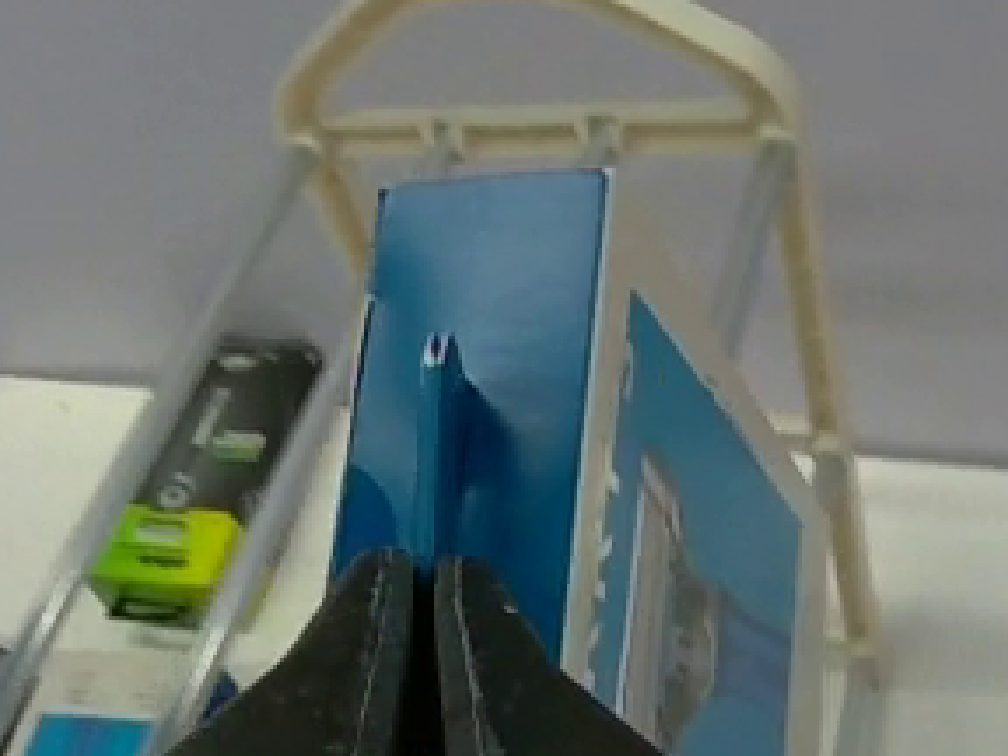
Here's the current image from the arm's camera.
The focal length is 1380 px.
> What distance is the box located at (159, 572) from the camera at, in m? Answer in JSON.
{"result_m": 0.795}
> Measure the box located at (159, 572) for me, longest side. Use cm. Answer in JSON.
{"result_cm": 19.5}
